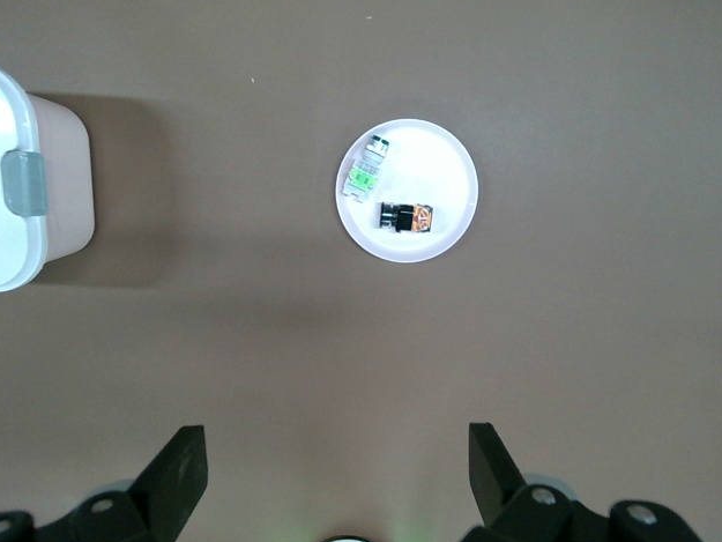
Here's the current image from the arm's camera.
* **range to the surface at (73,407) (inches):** 26.6
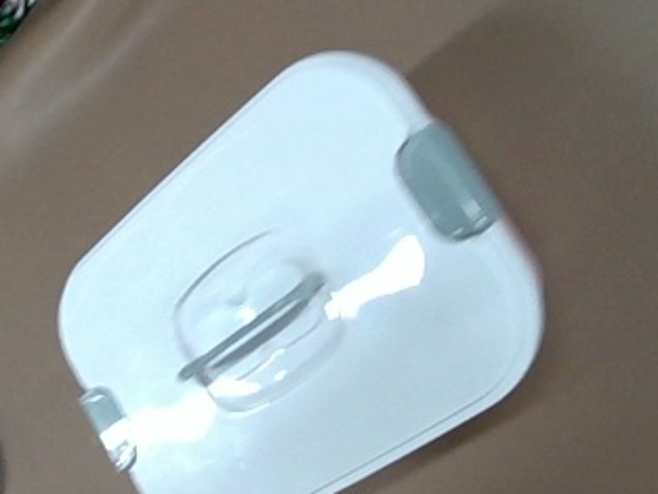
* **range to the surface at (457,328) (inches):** 18.6
